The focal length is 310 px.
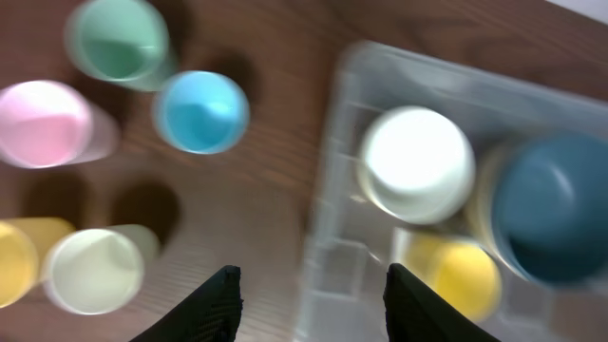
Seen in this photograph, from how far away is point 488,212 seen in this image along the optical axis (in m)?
0.329

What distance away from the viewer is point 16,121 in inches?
10.98

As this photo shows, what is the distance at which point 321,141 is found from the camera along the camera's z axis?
1.271 ft

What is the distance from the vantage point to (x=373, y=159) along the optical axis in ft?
1.217

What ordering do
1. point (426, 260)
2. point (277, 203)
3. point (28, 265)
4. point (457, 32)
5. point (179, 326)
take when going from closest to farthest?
point (179, 326), point (28, 265), point (426, 260), point (277, 203), point (457, 32)

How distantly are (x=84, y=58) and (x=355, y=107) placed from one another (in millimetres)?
287

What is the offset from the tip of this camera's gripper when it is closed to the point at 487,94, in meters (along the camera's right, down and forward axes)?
(0.172, -0.106, 0.193)

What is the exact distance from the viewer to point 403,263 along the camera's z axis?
1.299ft

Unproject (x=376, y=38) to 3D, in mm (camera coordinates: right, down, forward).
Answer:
(91, -173, 399)

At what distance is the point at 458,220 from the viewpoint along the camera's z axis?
1.336 ft

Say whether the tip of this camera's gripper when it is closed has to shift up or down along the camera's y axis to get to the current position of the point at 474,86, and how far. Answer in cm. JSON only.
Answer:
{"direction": "up", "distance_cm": 11.1}

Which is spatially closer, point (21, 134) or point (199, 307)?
point (199, 307)

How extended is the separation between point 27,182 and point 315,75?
0.354 meters

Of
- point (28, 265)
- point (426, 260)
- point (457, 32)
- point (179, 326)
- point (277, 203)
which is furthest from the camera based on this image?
point (457, 32)

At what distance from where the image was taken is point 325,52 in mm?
389

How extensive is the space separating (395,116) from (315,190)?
13.0 centimetres

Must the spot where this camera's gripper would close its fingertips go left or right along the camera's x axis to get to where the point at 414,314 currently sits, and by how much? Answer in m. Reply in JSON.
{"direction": "right", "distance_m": 0.024}

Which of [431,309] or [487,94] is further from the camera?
[487,94]

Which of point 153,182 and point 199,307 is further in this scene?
point 153,182

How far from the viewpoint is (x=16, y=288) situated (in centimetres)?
28.0

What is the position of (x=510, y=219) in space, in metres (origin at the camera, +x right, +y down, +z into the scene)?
(0.262, 0.062, 0.392)

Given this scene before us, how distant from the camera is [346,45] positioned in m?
0.393

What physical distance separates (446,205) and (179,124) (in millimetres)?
296

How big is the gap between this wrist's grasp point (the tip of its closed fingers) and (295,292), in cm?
30.9

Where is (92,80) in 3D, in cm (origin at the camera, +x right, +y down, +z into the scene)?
(-24.6, -10.5, 35.2)

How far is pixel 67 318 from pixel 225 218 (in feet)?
0.681

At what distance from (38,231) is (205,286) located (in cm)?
31.2
